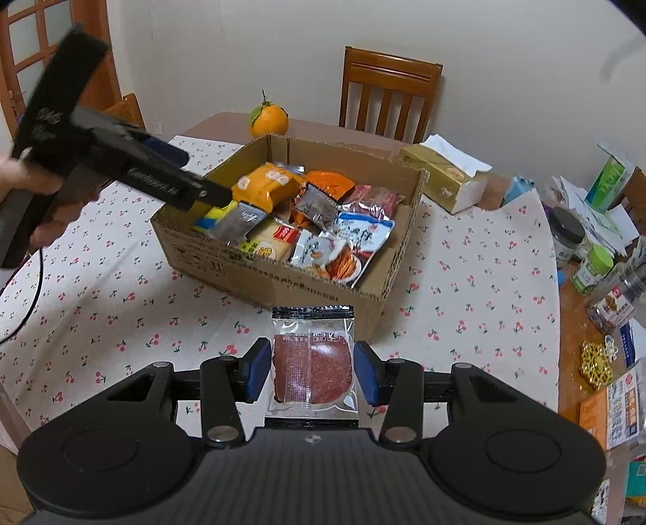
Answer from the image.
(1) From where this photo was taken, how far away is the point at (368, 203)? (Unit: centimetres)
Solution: 37.8 cm
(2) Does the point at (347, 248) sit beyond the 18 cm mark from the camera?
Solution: yes
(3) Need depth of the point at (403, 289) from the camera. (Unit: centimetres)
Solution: 33.6 cm
